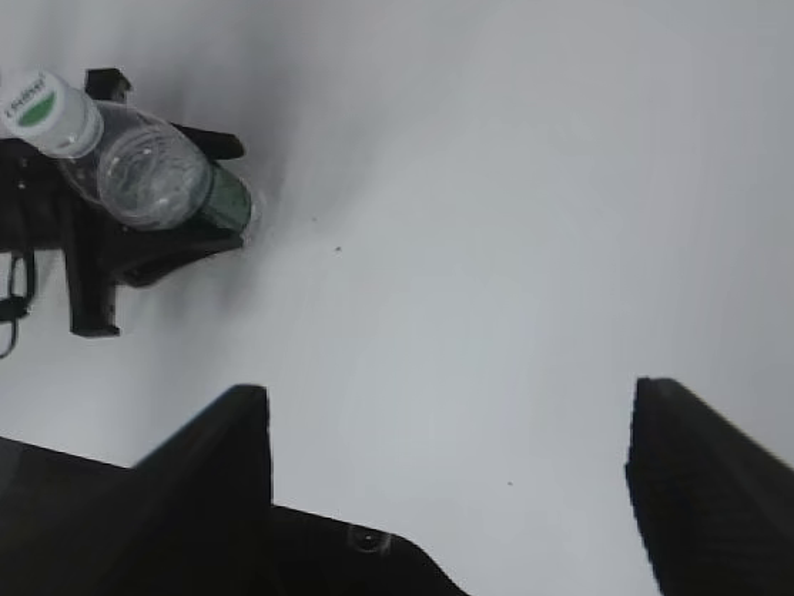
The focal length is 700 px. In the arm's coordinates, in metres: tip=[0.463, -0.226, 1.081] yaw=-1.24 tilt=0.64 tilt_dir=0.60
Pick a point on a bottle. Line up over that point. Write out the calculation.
Bottle: pixel (151, 173)
Spot straight below the gripper: (541, 426)
Gap right in the picture ≈ -0.189 m
Gap up in the picture ≈ 0.129 m
Picture right, in the arm's axes = (cos(yaw), sin(yaw)) = (cos(-1.24), sin(-1.24)) = (0.325, -0.946)
Picture up, in the arm's axes = (-sin(yaw), cos(yaw)) = (0.946, 0.325)
Move = gap right × picture right + gap up × picture up = -0.189 × (0.325, -0.946) + 0.129 × (0.946, 0.325) = (0.061, 0.221) m
Goal = tip + move = (0.463, -0.226) + (0.061, 0.221) = (0.524, -0.005) m
Length of the move = √(0.061² + 0.221²) = 0.229 m
Lined up before moving (within 0.02 m)? 0.229 ≥ 0.02, so no
